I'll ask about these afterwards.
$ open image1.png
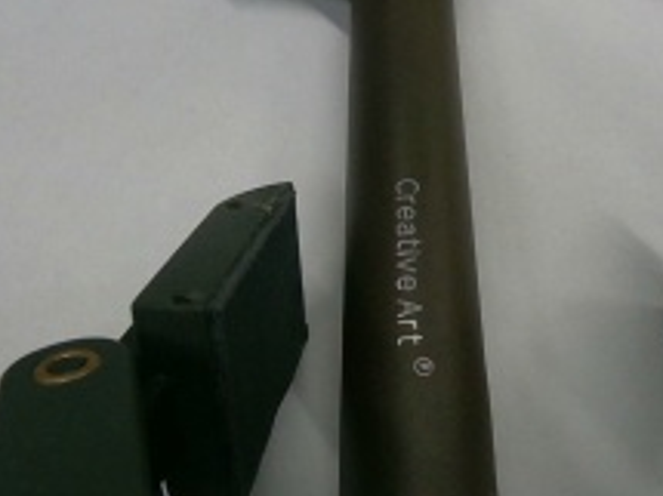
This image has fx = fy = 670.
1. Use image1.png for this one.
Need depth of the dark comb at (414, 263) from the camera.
8.6 cm
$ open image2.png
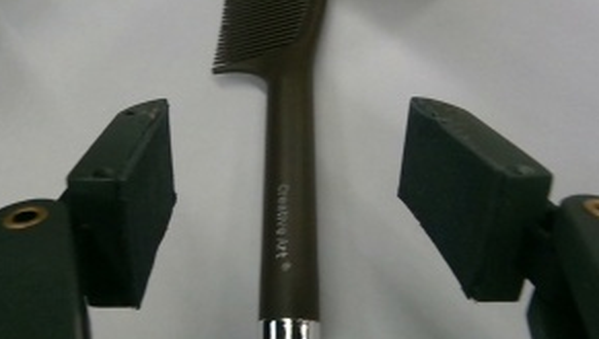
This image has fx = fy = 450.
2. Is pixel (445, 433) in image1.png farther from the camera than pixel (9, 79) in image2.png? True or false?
false
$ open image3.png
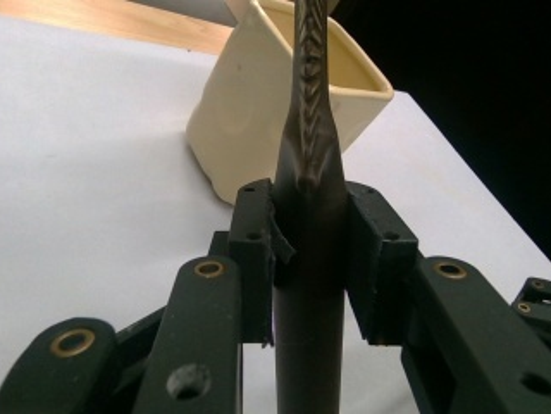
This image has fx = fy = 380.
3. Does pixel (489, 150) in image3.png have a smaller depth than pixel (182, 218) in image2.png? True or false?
false
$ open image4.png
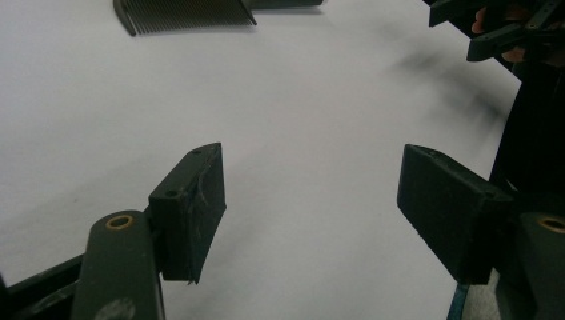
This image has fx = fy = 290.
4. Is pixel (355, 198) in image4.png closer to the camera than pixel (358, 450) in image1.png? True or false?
false
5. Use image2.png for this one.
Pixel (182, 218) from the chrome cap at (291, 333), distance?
6.7 cm
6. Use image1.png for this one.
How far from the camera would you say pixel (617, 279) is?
10.1 cm
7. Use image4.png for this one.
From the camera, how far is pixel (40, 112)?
14.7 cm
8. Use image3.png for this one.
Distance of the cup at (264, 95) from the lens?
20.0 cm
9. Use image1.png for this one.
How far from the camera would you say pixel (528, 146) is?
11.4 cm
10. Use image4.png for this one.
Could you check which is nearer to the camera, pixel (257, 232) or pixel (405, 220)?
pixel (257, 232)
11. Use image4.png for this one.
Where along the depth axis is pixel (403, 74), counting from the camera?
32.7 cm
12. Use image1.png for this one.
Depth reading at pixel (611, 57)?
12.2 cm
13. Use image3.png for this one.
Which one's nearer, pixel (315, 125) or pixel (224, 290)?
pixel (224, 290)
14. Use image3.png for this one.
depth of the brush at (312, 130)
8.7 cm
